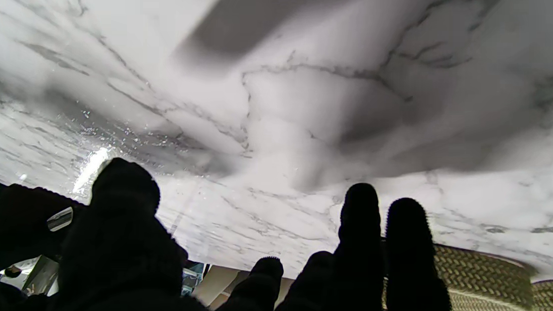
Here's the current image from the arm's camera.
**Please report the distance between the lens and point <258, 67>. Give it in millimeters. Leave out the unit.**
116

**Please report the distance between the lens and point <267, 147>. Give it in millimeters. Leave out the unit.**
166

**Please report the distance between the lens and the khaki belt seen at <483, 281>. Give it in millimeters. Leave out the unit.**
190

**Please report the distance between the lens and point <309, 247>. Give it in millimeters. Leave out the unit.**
334

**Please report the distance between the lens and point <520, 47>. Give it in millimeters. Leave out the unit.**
79

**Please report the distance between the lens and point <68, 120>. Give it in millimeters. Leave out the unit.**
224

